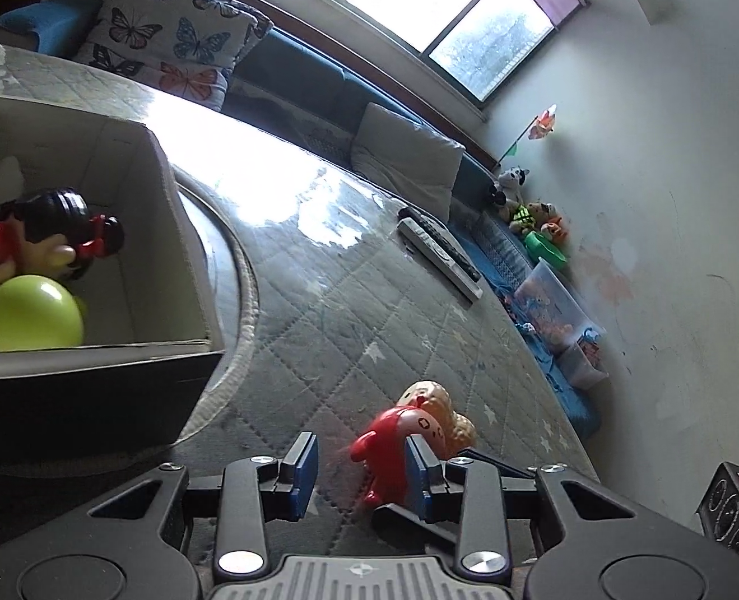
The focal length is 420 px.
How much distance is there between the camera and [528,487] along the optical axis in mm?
88

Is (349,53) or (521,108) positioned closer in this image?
(349,53)

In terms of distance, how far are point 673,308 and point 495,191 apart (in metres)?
1.199

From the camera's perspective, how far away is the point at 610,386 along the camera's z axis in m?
1.684

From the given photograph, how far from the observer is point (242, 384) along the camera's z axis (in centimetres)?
22.2

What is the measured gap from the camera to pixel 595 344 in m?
1.701

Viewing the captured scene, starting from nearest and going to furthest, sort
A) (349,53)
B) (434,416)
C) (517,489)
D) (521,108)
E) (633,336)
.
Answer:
(517,489), (434,416), (633,336), (349,53), (521,108)

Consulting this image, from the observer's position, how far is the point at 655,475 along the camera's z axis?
1.381 m

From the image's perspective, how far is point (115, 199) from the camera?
0.241 m

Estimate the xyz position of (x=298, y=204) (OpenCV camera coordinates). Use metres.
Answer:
(-0.076, -0.104, 0.435)

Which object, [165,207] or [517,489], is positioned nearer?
[517,489]

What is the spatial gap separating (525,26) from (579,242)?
174.7 centimetres

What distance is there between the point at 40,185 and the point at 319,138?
1.686 meters

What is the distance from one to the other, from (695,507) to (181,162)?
6.623 ft

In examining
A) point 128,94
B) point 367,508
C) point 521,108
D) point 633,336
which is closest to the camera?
point 367,508

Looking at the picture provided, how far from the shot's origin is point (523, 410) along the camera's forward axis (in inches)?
17.40

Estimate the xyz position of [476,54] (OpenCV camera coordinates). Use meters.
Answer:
(0.759, -1.773, 2.526)

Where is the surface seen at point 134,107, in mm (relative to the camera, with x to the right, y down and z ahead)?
(-253, -217, 367)

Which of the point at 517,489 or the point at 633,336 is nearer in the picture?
the point at 517,489

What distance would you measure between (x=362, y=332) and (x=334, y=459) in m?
0.130

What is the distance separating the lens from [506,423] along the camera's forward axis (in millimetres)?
392

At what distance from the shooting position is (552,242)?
6.894 feet

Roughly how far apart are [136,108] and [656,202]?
2.176 meters
